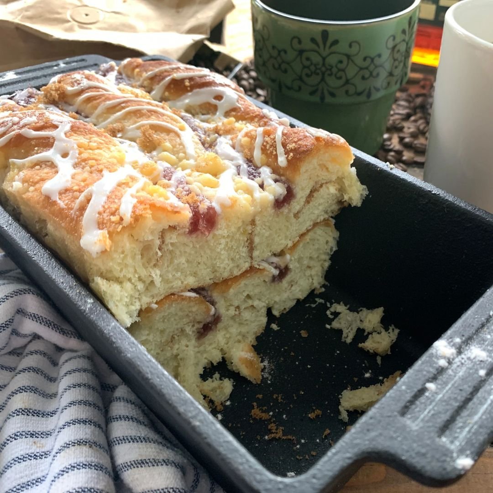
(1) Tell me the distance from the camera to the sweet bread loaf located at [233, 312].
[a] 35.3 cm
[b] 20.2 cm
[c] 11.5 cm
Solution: a
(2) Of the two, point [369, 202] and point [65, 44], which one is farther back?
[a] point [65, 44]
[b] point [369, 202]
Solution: a
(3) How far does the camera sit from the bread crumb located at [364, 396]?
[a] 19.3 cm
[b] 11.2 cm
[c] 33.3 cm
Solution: c
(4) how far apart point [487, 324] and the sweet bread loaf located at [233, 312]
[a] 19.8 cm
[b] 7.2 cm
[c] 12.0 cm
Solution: c
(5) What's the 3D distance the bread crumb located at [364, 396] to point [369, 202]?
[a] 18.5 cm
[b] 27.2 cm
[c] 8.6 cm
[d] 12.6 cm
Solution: c
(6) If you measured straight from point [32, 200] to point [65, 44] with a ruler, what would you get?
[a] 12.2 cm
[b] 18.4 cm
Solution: b
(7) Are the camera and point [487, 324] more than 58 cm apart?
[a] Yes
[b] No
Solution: b
